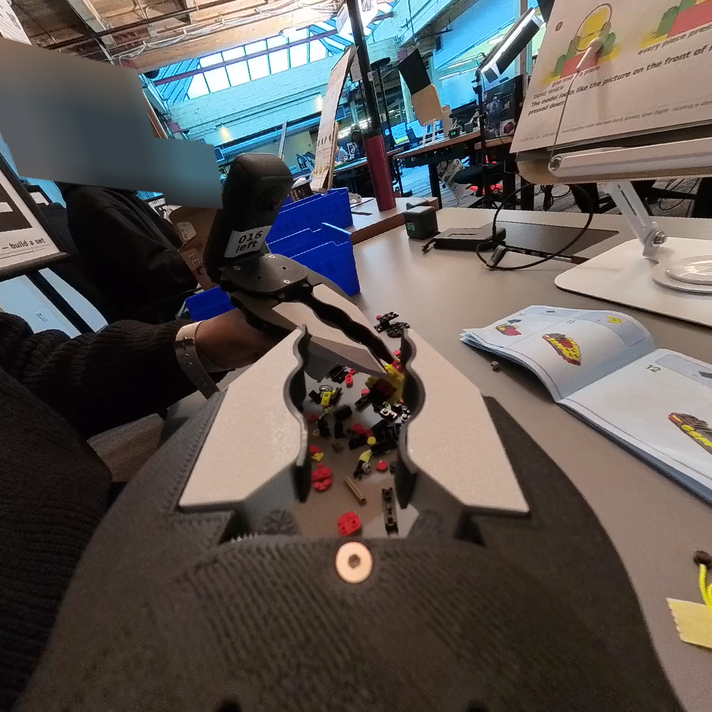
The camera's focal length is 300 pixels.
Query: Estimate how far from the lens the surface at (310, 443) is. [inches] Reply in plain English.
Result: The image puts the surface at (310, 443) at a depth of 11.1 inches.
Query: Of the two, the surface at (41, 391) and the surface at (708, 246), which is closest to the camera? Reply in plain English.
Result: Checking the surface at (41, 391) against the surface at (708, 246), the one with less depth is the surface at (41, 391).
Query: Compare the depth of the surface at (21, 570) and the surface at (84, 232). Which is farther? Reply in plain English.
Result: Between the surface at (84, 232) and the surface at (21, 570), the one that lies farther from the camera is the surface at (84, 232).
Query: Between the surface at (452, 417) and the surface at (88, 498), which is at greater depth? Reply in plain English.
Result: Of the surface at (452, 417) and the surface at (88, 498), the more remote from the camera is the surface at (88, 498).
